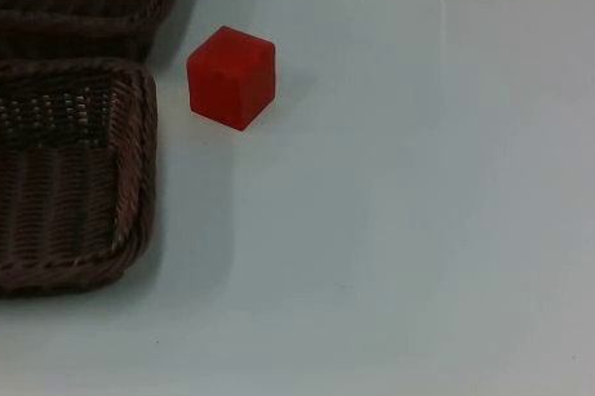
[request] width check, the red cube vs 0.2 m: is it wider
[reply] No
